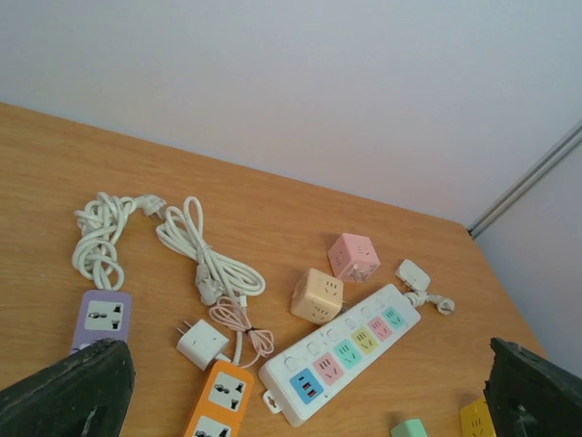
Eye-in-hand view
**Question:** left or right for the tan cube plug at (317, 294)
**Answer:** right

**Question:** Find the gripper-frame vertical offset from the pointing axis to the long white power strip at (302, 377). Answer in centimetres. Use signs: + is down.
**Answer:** 28.6

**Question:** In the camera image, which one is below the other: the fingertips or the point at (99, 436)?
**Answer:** the point at (99, 436)

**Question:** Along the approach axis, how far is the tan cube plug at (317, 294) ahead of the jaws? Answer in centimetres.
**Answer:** 35.6

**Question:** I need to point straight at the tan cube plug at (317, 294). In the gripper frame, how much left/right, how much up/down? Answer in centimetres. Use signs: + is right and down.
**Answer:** (1.2, 23.5)

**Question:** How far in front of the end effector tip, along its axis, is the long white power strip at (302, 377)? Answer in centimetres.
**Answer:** 25.6

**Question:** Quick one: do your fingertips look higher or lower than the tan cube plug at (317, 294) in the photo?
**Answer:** lower

